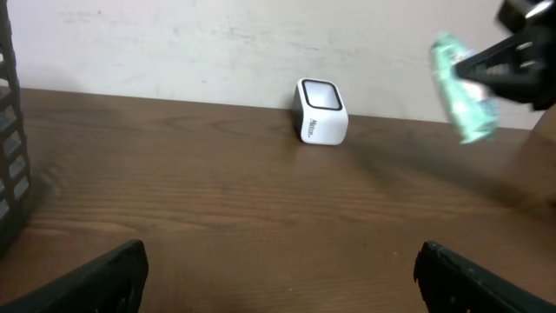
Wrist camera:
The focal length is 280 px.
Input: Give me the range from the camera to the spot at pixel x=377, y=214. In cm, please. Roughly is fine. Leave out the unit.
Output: 39
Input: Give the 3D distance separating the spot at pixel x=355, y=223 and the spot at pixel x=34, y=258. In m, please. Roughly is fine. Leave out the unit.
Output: 0.34
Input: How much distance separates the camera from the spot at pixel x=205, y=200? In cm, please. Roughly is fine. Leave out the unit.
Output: 35
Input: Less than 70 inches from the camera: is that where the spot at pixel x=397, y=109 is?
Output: Yes.
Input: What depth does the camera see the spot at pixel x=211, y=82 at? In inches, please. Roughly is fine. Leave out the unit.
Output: 22
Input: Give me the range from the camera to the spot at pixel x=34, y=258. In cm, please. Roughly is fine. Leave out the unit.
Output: 25
